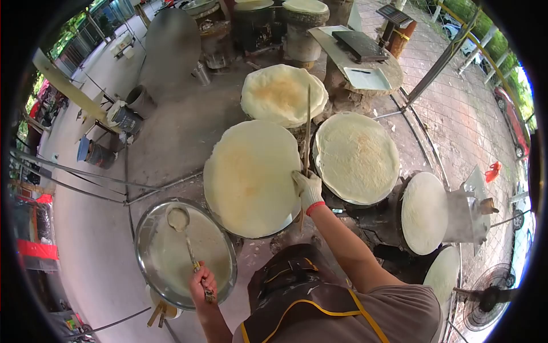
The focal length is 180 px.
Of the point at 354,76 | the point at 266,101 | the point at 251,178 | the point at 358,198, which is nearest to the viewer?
the point at 251,178

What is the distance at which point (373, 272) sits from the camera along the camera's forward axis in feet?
0.922

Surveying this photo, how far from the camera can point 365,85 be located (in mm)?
856

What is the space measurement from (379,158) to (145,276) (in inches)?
48.76

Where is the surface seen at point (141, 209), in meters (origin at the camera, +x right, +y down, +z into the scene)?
(-1.335, 0.354, 1.341)

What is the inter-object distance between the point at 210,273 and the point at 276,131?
17.61 inches

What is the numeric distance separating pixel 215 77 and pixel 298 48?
3.616 ft

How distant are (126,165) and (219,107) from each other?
143.3 cm

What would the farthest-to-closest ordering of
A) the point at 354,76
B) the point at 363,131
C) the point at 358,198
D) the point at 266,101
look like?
the point at 354,76 → the point at 266,101 → the point at 363,131 → the point at 358,198

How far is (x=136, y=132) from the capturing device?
1.727m

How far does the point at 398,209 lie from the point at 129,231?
7.658 ft

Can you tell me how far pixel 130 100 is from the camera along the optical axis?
141.8 cm

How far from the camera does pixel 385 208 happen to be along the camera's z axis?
0.771m

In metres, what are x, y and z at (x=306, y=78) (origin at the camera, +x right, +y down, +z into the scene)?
(0.151, -0.472, 0.763)

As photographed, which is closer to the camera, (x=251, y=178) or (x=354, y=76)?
(x=251, y=178)

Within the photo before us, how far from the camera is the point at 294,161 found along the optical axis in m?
0.512

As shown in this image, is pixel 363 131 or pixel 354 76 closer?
pixel 363 131

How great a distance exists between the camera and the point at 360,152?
64.4 cm

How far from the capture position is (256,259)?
1.349m

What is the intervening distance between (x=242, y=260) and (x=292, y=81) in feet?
4.465

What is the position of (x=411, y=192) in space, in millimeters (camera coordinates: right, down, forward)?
(614, 83, 614)

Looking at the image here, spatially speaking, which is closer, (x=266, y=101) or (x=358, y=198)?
(x=358, y=198)

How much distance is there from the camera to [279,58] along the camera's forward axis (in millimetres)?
1953
